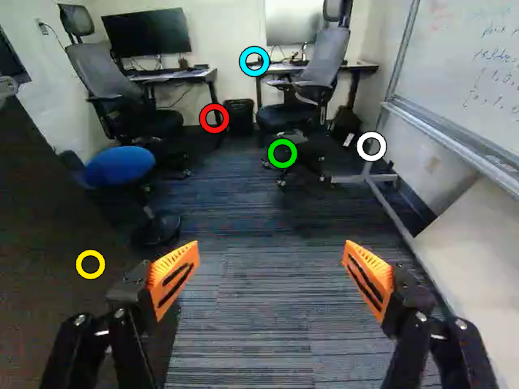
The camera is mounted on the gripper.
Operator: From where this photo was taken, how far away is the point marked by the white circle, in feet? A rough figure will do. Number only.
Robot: 5
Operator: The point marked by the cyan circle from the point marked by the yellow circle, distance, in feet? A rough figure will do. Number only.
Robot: 8
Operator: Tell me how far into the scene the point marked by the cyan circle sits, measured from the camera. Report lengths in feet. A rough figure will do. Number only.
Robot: 7
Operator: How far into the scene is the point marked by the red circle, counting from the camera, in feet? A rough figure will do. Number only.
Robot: 9
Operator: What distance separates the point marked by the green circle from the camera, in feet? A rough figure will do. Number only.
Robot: 7
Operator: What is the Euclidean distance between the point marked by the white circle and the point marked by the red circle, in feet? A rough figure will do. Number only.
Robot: 7
